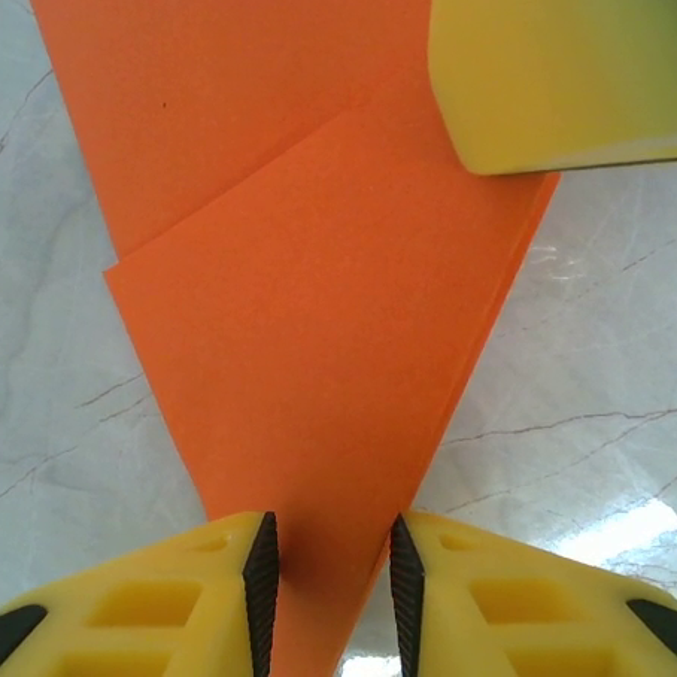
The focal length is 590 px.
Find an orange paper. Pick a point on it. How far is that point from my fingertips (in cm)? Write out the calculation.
Where the fingertips would meet: pixel (333, 542), depth ≈ 9.3 cm
Orange paper: pixel (309, 319), depth ≈ 9.9 cm
Forward = object depth - fingertip depth = 9.9 - 9.3 = 0.6 cm
Right of the fingertips ≈ -0.4 cm
Down from the fingertips ≈ -3.5 cm
Total distance = √(forward² + right² + down²) = √(0.6² + (-0.4)² + (-3.5)²) = 3.6 cm
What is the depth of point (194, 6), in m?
0.103
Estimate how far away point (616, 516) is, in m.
0.106
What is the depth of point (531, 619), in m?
0.070
